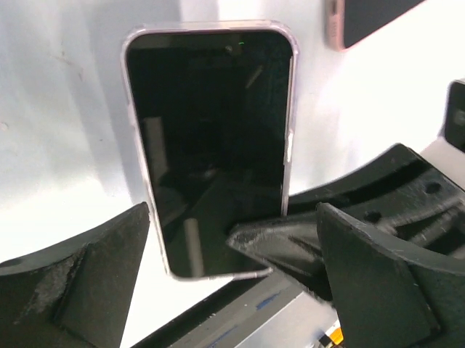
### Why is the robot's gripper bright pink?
The gripper isn't pink; it's black or dark grey.

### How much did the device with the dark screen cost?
I can't tell its price from the photo.

### How far must I push the gripper forward so the fingertips line up with the phone at (211, 138)? Give it in centimetres. No need to be exact. Number only.
2

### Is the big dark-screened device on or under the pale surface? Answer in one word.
On

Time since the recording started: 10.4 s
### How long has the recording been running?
The recording has been running for 10.4 seconds.

